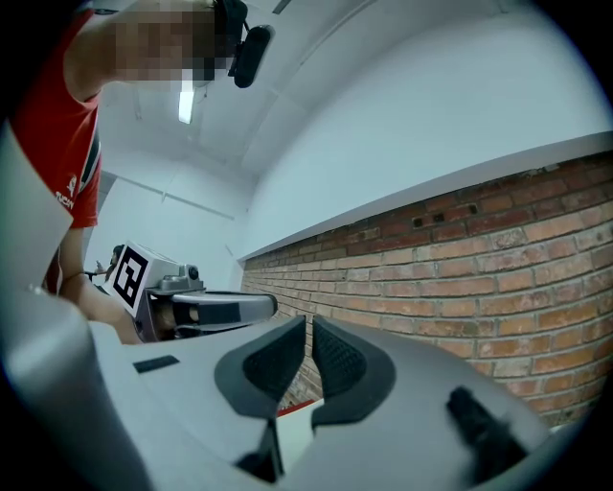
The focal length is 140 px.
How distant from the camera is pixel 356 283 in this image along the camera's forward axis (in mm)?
599

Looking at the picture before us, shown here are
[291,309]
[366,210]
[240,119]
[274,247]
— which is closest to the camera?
[366,210]

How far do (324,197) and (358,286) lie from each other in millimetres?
468

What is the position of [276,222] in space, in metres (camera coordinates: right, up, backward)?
(-0.271, 0.199, -1.177)

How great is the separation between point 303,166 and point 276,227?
0.55m

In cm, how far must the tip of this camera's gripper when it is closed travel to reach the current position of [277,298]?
109.3

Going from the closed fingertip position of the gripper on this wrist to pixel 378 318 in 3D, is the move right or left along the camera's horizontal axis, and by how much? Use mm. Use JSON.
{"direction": "right", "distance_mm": 266}

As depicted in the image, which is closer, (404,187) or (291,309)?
(404,187)

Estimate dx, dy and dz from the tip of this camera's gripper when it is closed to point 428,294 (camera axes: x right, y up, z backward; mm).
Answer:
(385, -102, -261)

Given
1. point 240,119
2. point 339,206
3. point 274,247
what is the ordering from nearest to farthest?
point 339,206, point 274,247, point 240,119

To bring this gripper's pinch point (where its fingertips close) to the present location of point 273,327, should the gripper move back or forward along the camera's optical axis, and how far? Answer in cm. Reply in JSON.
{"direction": "back", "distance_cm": 2.4}

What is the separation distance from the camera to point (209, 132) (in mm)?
1785

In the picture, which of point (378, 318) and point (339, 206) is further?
point (339, 206)

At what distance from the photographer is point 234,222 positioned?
2.38 m

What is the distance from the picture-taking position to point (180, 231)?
180.4 centimetres

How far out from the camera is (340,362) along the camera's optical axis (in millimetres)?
70

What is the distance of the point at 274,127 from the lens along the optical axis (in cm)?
173.1

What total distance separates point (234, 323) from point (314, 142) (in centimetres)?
133.9

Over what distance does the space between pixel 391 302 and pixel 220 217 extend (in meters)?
2.64

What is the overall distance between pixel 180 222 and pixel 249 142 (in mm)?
1693

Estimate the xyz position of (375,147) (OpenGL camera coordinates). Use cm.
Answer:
(29.1, 42.9, -52.5)

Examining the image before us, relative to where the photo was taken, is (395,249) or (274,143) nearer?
(395,249)

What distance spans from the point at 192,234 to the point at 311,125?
226.2 cm

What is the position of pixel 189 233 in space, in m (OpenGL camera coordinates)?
(-1.877, 0.195, -1.886)

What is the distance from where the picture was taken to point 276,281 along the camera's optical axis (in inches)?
47.28

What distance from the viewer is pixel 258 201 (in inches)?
81.89

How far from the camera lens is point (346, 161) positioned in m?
0.66
